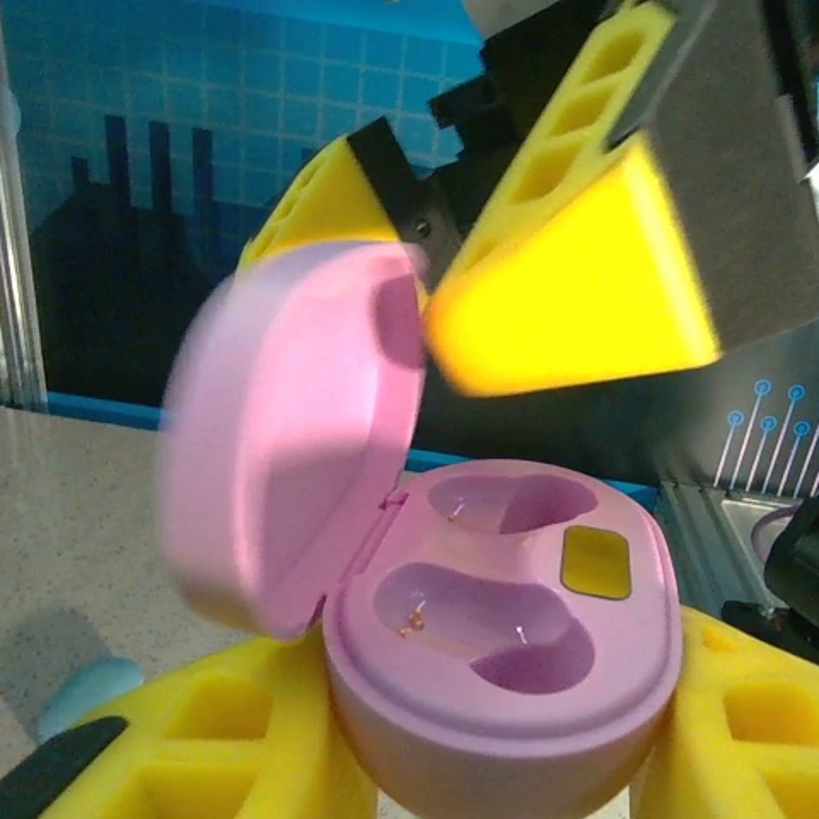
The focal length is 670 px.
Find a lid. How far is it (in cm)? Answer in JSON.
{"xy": [275, 354], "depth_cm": 5.7}
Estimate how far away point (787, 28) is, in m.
0.11
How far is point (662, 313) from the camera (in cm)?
9.2
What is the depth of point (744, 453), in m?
0.73
